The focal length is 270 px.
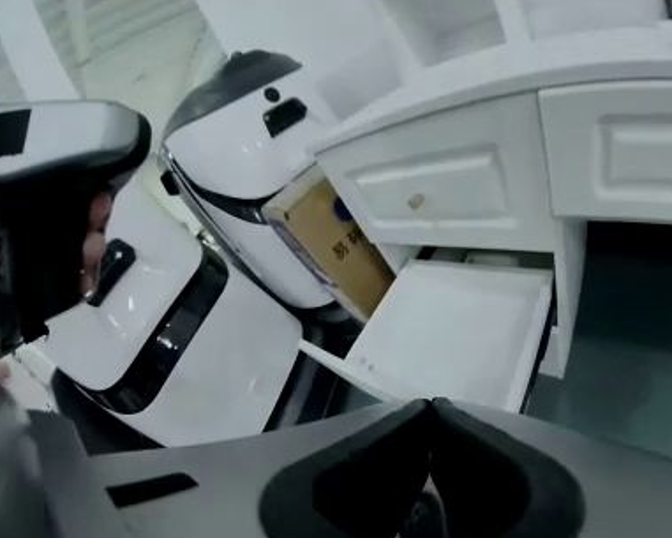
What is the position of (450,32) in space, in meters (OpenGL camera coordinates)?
(0.283, 0.724, -0.593)

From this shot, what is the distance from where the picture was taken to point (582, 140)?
16.4cm

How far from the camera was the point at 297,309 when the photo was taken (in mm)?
1193

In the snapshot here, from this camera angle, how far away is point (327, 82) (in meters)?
1.06

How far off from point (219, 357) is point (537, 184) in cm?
85.9

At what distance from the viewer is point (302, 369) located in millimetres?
938

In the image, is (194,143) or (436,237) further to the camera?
(194,143)

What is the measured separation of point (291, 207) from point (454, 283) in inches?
15.41

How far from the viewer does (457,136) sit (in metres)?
0.27

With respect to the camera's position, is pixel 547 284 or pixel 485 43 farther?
pixel 485 43

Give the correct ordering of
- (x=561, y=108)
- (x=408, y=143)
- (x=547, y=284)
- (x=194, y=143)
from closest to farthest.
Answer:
(x=561, y=108) → (x=408, y=143) → (x=547, y=284) → (x=194, y=143)

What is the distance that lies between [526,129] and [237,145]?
2.618ft

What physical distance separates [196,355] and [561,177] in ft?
2.90

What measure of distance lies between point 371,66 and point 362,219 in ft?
2.42

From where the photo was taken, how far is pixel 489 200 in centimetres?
30.7

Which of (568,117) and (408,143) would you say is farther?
(408,143)

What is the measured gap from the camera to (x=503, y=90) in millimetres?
196

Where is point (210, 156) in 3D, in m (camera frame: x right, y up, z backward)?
(-0.398, 0.335, -0.808)

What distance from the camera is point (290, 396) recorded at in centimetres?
87.0

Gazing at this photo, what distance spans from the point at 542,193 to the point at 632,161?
0.11 meters

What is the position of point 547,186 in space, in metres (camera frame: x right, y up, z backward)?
(0.234, 0.099, -0.230)

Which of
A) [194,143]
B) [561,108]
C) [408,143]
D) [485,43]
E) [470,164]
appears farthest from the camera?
[194,143]

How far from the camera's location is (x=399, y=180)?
393 mm
